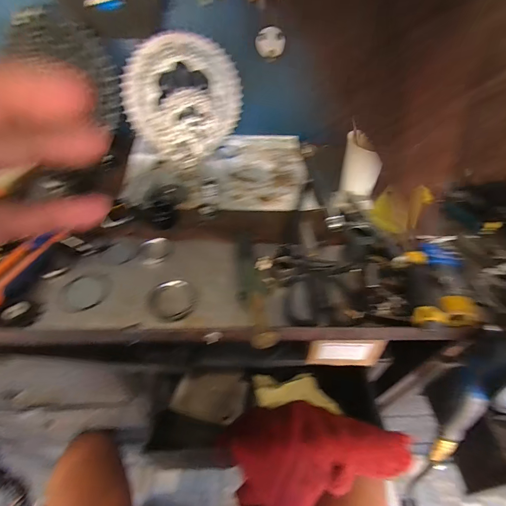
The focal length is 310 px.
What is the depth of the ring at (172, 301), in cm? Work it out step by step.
Opposite edges: (147, 301), (197, 301)
Real span: about 5.5 cm
Apparent span = 197 - 147 = 50 px
Depth = focal length * real span / apparent span = 310 * 5.5 / 50 = 34.1 cm
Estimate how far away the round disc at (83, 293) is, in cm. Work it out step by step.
Opposite edges: (60, 293), (109, 293)
Real span: about 5.5 cm
Apparent span = 109 - 60 = 49 px
Depth = focal length * real span / apparent span = 310 * 5.5 / 49 = 34.8 cm
